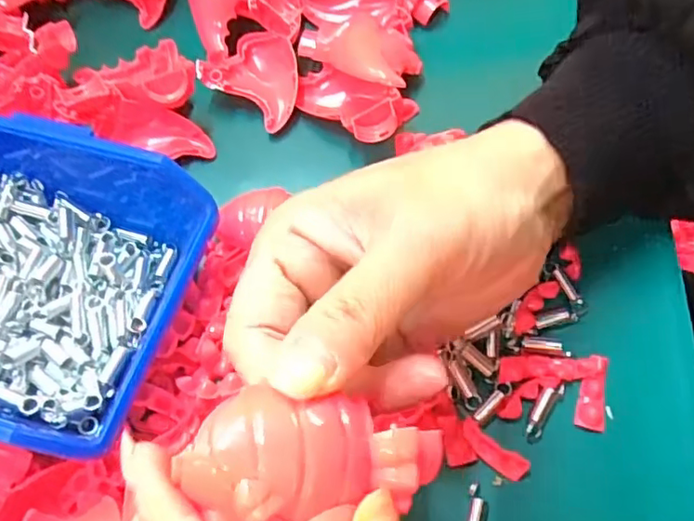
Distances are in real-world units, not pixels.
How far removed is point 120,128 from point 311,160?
4.10 inches

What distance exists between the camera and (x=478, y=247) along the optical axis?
0.171 metres

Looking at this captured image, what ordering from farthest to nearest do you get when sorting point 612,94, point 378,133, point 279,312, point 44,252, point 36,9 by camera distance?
point 36,9, point 378,133, point 44,252, point 612,94, point 279,312

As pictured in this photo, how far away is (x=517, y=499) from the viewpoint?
0.798 feet

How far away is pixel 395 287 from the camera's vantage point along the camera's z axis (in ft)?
0.527

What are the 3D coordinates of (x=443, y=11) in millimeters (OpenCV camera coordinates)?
(58, -149, 366)

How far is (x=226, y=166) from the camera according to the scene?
0.348 metres

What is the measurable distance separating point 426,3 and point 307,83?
86 millimetres

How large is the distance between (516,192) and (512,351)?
0.333 feet

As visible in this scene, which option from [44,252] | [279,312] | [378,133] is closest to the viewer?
[279,312]

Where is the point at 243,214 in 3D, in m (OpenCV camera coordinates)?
(-0.049, -0.022, 0.292)

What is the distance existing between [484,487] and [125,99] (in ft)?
0.845

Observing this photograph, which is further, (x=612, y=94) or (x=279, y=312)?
(x=612, y=94)

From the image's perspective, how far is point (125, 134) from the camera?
0.331m

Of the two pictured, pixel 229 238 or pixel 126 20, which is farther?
pixel 126 20

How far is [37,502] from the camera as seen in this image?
0.240m

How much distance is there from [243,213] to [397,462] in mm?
170

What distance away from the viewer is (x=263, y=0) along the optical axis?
1.115ft

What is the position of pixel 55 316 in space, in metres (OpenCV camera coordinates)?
(-0.125, 0.024, 0.263)

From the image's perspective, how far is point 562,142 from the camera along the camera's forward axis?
26.0 cm

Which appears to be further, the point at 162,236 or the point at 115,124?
the point at 115,124

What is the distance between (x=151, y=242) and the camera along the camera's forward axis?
29.6 cm

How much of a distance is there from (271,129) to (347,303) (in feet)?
0.641
